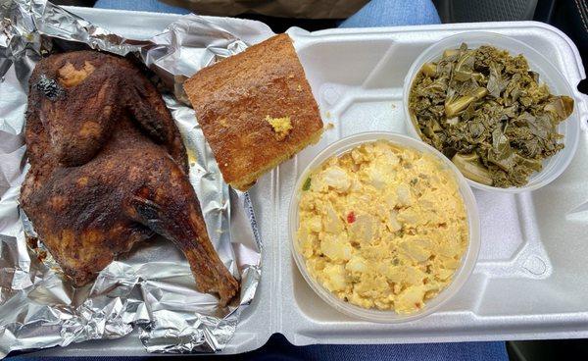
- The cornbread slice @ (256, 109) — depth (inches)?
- It's about 18.3 inches away.
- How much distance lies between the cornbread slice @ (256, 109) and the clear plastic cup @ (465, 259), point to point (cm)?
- Approximately 15.7 centimeters.
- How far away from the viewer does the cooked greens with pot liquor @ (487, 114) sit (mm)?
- Close to 481 millimeters.
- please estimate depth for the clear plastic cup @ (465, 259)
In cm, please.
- 46.3 centimeters or so.
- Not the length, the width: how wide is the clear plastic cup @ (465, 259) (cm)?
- 11.9 centimeters, roughly.
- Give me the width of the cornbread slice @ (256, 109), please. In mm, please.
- 84 millimeters or so.
